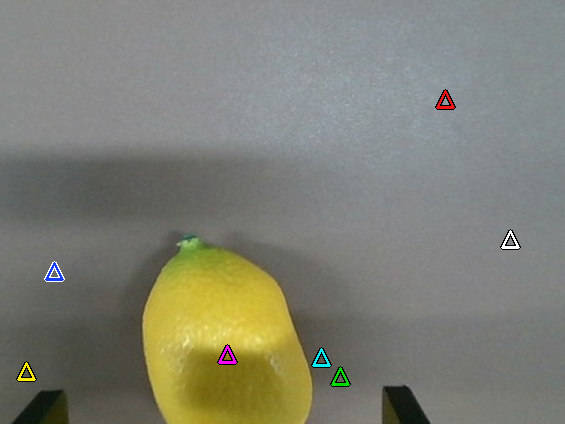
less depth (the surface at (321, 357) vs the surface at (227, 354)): The surface at (227, 354).
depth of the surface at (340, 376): 0.249 m.
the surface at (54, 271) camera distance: 0.235 m.
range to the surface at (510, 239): 0.244 m.
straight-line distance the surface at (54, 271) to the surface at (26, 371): 0.049 m.
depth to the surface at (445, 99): 0.234 m.
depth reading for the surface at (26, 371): 0.241 m.
